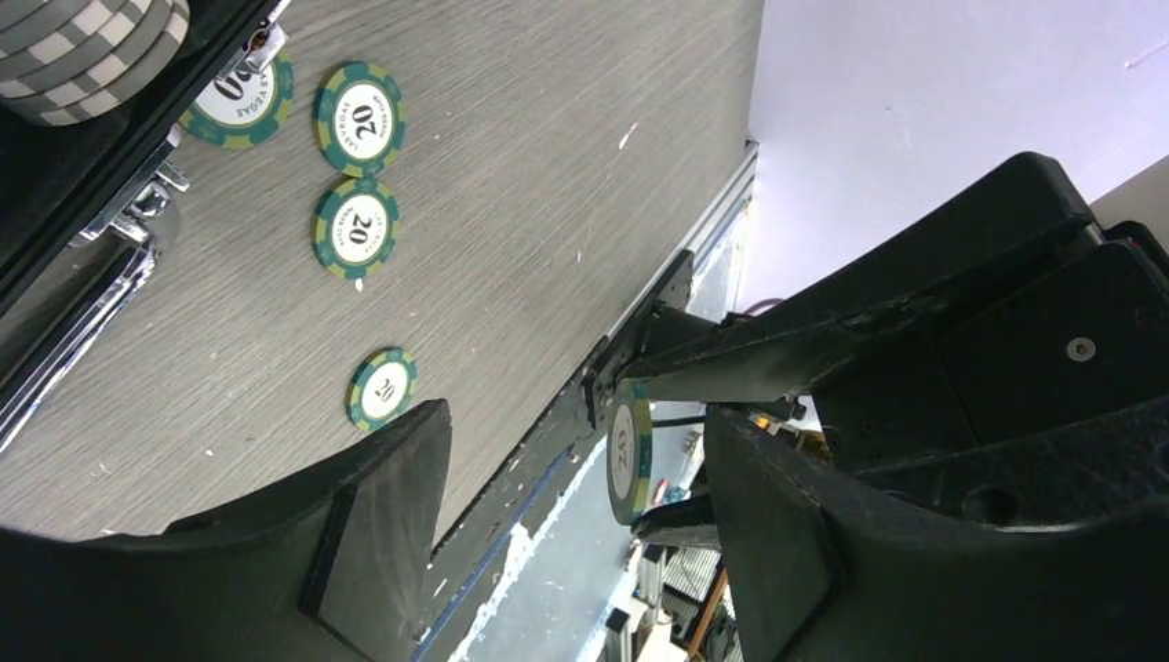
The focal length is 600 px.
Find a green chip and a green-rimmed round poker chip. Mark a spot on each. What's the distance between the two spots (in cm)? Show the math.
Green chip: pixel (354, 224), depth ≈ 22.5 cm
Green-rimmed round poker chip: pixel (630, 424), depth ≈ 16.0 cm
Difference in the image plane ≈ 11.9 cm
Depth difference = 22.5 - 16.0 = 6.5 cm
Distance = √(difference in the image plane² + depth difference²) = √(11.9² + 6.5²) = 13.6 cm
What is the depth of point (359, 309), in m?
0.245
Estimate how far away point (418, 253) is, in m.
0.265
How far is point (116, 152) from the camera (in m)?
0.124
